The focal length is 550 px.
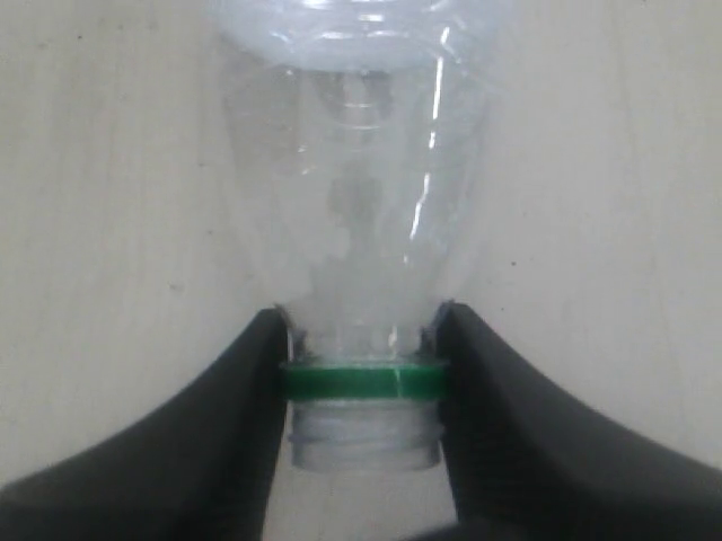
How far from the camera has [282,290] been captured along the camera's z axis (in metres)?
0.154

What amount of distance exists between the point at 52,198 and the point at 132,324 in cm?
4.6

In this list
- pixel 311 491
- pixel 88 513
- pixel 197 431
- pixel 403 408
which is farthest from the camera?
pixel 311 491

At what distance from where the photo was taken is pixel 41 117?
0.558ft

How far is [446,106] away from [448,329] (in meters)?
0.080

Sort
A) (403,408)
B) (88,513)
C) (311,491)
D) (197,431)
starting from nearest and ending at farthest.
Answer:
(88,513) → (197,431) → (403,408) → (311,491)

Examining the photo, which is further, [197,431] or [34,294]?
[34,294]

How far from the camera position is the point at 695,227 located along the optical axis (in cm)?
15.0

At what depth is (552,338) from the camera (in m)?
0.146

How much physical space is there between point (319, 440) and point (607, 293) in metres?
0.087

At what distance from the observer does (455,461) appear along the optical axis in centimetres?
9.9

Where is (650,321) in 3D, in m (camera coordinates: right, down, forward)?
(0.076, 0.020, 0.146)

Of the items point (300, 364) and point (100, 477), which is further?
point (300, 364)

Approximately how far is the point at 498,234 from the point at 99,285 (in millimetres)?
112

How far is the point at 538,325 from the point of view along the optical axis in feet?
0.483

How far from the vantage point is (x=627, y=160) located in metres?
0.156

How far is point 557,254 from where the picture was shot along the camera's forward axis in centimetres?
15.1

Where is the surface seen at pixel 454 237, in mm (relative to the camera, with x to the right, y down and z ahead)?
(27, -2, 159)

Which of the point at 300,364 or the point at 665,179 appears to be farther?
the point at 665,179

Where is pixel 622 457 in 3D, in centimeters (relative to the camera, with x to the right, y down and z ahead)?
(3.0, 2.4, 6.4)

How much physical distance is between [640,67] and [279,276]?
12.0 centimetres

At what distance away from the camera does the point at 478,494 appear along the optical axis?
8.1 centimetres

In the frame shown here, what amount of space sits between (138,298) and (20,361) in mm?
36
